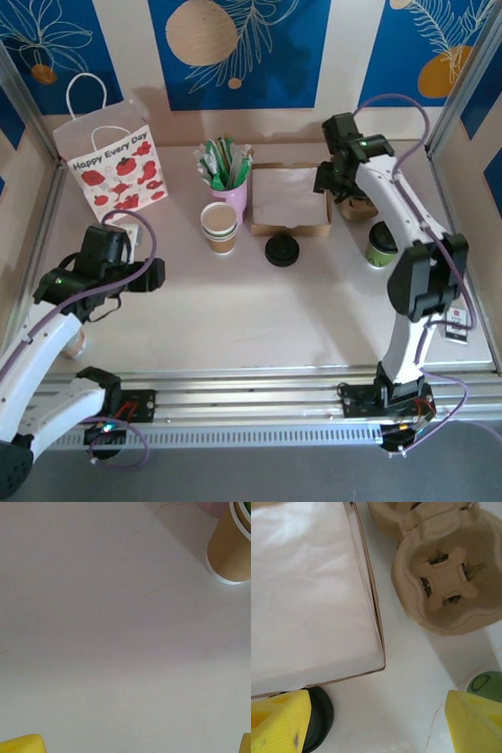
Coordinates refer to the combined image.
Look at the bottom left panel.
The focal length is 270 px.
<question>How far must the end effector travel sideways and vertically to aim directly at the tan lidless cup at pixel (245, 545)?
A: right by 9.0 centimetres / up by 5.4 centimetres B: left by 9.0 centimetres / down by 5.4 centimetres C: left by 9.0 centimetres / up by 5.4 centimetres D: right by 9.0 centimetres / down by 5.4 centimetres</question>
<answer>A</answer>
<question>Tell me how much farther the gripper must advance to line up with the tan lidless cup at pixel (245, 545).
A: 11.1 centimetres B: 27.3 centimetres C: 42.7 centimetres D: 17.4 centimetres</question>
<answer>D</answer>
